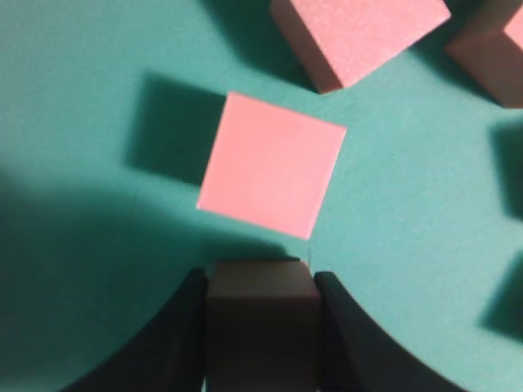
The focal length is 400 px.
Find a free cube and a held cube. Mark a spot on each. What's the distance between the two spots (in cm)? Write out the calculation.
Free cube: at (271, 166), depth ≈ 9.8 cm
Held cube: at (261, 314), depth ≈ 9.5 cm
Offset in the image plane ≈ 3.6 cm
Depth offset = 9.8 - 9.5 = 0.3 cm
Total distance = sqrt(offset in the image plane^2 + depth offset^2) = sqrt(3.6^2 + 0.3^2) = 3.6 cm
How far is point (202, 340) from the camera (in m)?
0.10
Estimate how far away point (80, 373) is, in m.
0.14
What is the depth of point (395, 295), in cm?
13.9
